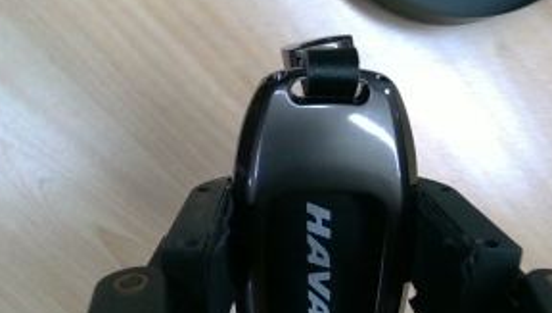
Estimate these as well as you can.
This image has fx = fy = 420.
(1) What's the z-distance of the point at 278,310 from the camera, in millimeters?
Solution: 83 mm
(2) From where this photo was taken, how far away is the point at 133,60, in millimeters?
Solution: 226 mm
(3) Can you tell how far the point at 64,18 is from the camera, in millimeters?
Solution: 224 mm
(4) Estimate the true distance between the point at 133,60 and the point at 112,173. Use millimeters.
Solution: 63 mm
(5) Work out how far the point at 64,18 is from the point at 278,310. Use millimeters.
Solution: 207 mm
(6) what depth is the point at 526,242 at
Use millimeters.
Solution: 236 mm
(7) For this image, determine the depth of the point at 89,144. Use millimeters.
Solution: 233 mm
